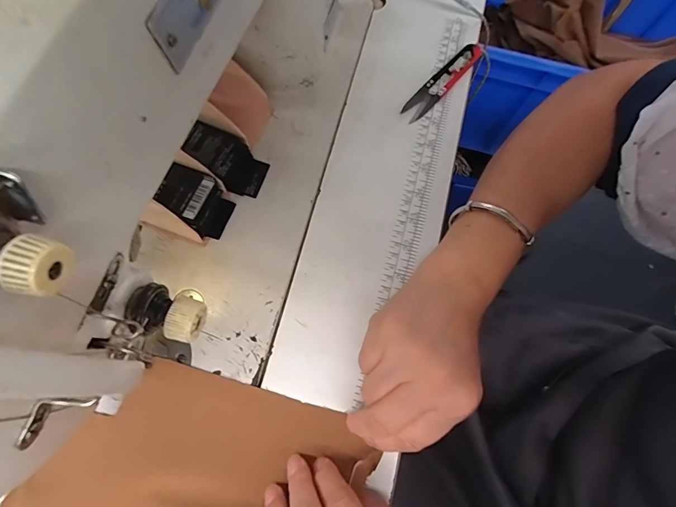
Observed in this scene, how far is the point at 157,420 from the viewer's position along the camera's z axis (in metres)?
0.271

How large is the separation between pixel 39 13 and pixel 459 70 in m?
0.349

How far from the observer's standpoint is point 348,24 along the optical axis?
384 mm

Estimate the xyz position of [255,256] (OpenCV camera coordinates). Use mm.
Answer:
(-69, 2, 315)

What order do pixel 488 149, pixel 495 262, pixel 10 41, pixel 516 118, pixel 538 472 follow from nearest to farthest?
1. pixel 10 41
2. pixel 495 262
3. pixel 538 472
4. pixel 516 118
5. pixel 488 149

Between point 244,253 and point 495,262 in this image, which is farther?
point 244,253

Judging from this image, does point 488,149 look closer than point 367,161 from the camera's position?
No

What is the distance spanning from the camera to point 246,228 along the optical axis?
1.054 ft

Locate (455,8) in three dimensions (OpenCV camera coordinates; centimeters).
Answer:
(12.1, -25.2, 39.1)

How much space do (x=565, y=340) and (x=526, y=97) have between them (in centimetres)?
32.2

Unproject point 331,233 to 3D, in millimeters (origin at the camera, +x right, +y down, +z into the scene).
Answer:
(-6, -17, 324)

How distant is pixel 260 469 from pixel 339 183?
231mm

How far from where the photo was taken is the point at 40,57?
0.108 meters

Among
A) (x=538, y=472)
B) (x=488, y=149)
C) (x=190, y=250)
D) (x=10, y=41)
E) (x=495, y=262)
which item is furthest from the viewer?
(x=488, y=149)

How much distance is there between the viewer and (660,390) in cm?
27.9

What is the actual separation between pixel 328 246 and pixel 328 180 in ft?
0.200

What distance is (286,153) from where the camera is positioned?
34.3 centimetres

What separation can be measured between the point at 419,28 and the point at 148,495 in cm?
46.4

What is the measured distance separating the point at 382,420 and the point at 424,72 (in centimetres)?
31.6

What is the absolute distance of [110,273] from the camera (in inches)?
6.15

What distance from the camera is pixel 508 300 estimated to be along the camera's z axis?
19.22 inches

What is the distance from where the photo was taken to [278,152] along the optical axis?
0.343 metres

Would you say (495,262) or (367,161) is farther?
(367,161)
